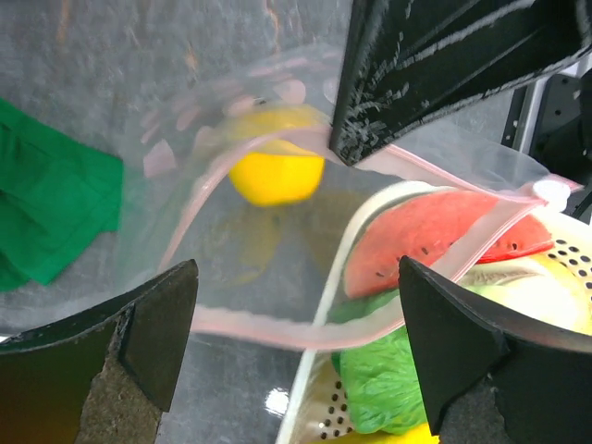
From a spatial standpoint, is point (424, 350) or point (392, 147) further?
point (392, 147)

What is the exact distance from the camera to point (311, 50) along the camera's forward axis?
0.425 m

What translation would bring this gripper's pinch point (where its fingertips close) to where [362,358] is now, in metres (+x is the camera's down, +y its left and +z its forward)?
(0.066, -0.039, 0.076)

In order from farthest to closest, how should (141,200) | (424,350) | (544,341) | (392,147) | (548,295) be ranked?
(141,200), (548,295), (392,147), (424,350), (544,341)

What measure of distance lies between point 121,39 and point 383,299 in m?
0.436

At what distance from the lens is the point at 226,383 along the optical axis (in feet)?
1.164

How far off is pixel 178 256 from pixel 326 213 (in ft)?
0.535

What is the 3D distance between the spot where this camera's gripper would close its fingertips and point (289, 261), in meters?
0.229

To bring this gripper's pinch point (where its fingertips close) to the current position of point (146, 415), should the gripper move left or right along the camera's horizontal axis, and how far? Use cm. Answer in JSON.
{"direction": "left", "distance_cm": 4.2}

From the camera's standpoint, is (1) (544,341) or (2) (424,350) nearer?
(1) (544,341)

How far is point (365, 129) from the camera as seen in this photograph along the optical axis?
0.127 meters

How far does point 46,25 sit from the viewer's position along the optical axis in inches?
17.43

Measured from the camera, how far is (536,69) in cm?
10.5

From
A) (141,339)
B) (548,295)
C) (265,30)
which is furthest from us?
(265,30)

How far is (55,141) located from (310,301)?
0.333 m

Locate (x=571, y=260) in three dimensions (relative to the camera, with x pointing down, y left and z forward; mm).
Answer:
(33, -237, 315)

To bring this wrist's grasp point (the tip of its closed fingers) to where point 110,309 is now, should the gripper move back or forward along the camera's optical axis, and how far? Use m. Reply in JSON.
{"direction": "back", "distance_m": 0.054}

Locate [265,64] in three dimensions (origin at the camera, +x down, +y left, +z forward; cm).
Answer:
(-18.7, 4.3, 42.4)

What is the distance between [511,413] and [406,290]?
7.2 cm

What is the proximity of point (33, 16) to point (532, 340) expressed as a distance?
1.973 ft

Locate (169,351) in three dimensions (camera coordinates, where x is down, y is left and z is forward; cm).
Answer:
(4.2, 4.3, 11.8)

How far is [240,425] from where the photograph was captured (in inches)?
13.65

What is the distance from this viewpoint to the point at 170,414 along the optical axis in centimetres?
35.1

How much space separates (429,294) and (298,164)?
0.554 feet

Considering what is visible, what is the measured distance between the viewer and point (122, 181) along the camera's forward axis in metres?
0.388

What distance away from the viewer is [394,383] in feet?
0.729

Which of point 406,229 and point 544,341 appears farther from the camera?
point 406,229
